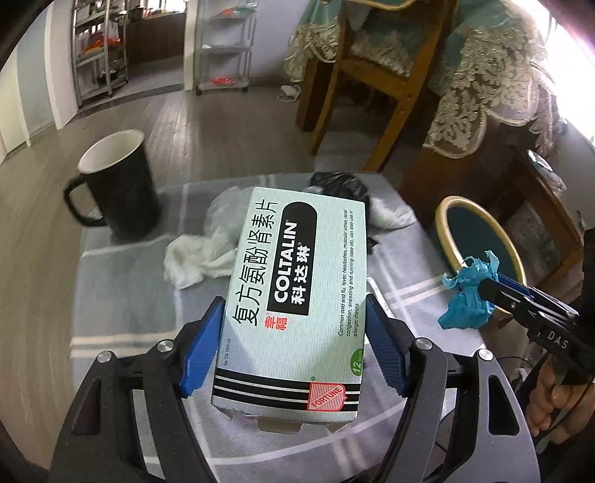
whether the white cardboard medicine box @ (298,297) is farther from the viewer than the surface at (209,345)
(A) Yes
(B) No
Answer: A
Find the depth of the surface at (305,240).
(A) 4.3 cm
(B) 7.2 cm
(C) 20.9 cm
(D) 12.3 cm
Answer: D
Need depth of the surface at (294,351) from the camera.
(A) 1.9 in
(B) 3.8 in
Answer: B
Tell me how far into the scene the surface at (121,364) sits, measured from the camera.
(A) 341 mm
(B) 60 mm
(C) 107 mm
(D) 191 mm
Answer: B
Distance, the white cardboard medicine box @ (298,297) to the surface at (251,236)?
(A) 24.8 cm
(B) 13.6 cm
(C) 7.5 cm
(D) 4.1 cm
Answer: D
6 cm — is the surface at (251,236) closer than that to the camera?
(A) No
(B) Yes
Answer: A
